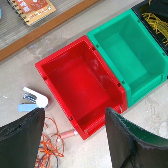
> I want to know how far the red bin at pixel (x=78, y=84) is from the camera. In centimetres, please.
About 36.6 cm
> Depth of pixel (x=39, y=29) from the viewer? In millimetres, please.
About 357 mm
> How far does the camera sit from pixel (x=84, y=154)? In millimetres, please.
About 337 mm
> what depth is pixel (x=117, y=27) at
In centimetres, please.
About 35.5 cm
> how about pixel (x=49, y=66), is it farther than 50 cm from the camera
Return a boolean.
False
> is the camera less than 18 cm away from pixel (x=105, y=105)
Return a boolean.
False
